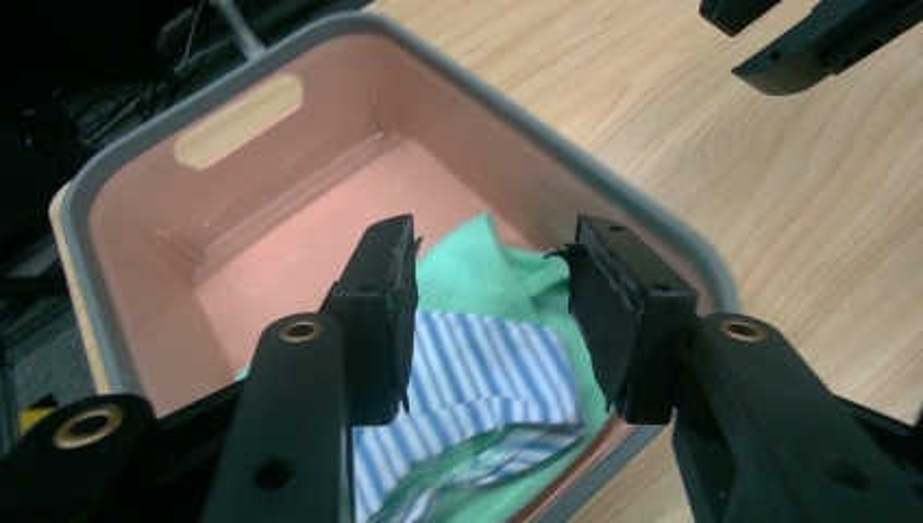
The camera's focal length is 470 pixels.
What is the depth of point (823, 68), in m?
0.136
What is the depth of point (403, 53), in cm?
26.2
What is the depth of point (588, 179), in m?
0.191
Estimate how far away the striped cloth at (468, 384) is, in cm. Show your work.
Physical span ≈ 7.5 cm
Edges: (468, 314), (468, 487)
Apparent span = 487 − 314 = 173 px
Depth = focal length × physical span ÷ apparent span = 470 × 7.5 ÷ 173 = 20.4 cm
